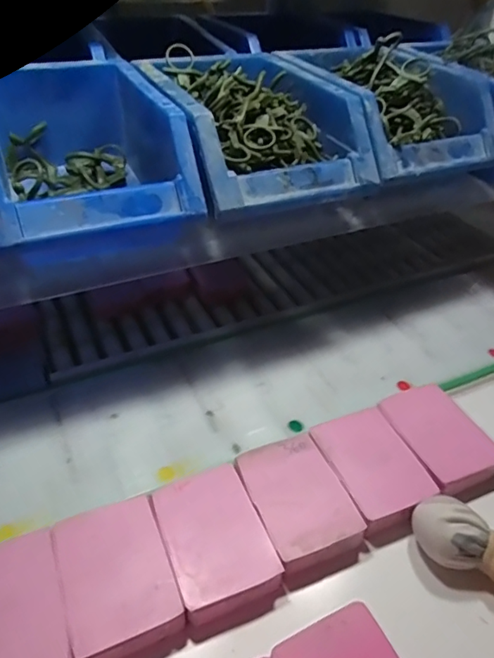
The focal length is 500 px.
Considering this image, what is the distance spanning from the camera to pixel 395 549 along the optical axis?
291 mm

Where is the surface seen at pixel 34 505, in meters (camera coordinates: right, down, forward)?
(-0.126, 0.104, 0.296)

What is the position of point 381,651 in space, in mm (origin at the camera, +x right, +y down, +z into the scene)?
(61, 148, 230)

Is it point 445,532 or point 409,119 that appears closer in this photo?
point 445,532

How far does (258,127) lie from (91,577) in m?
0.288

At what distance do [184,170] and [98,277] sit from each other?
0.087 meters

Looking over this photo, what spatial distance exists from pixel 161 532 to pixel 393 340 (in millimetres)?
251

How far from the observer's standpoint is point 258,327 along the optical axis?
442 millimetres

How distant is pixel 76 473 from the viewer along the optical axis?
0.315 m

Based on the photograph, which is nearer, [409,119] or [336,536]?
[336,536]

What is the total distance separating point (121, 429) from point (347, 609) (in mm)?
181

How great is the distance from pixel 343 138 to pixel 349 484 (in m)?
0.236

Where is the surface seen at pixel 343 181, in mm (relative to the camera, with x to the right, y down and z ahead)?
(66, -102, 346)

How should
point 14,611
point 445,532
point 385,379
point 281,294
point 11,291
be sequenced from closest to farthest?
point 14,611
point 445,532
point 11,291
point 385,379
point 281,294

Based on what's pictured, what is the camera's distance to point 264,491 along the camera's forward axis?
0.975ft

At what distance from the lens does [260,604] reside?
0.267m

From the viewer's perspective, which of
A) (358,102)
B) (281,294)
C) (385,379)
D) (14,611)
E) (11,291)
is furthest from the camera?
(281,294)

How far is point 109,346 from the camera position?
1.387ft

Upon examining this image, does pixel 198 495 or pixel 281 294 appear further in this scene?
pixel 281 294

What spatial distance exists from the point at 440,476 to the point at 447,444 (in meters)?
0.026

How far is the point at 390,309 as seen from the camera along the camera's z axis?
1.515ft

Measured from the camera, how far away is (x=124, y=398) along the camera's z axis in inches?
14.36

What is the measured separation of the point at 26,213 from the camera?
275mm
